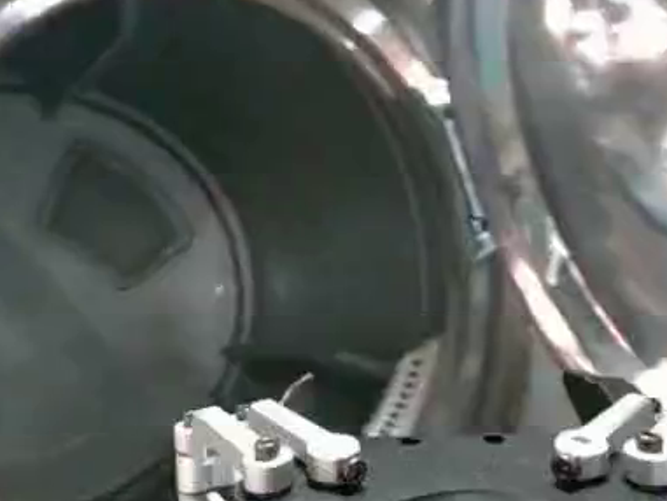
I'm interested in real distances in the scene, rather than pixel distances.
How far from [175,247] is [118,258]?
0.095 metres

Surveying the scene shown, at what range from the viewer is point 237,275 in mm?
1121

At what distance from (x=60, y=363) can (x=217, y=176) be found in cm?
40.0

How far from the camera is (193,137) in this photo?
1019 mm

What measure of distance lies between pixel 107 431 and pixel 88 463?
57 millimetres

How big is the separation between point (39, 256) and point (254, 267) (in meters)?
0.339

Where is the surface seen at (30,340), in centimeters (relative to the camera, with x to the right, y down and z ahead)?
(-47.4, 14.3, 99.3)

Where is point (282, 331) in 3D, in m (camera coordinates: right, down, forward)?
(-0.086, 0.145, 1.056)

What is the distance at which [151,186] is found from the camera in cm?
106.7

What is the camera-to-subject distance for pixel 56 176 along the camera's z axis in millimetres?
1008

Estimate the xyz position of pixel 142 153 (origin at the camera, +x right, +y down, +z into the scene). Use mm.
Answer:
(-322, -167, 1051)

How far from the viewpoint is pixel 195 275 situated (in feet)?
3.619

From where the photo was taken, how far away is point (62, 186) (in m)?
1.008

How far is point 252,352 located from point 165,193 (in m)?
0.322

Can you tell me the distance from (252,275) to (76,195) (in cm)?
31.7

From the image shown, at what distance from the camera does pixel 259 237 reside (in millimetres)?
1072

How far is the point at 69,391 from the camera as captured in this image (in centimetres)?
102.5

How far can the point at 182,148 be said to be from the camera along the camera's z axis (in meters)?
1.047
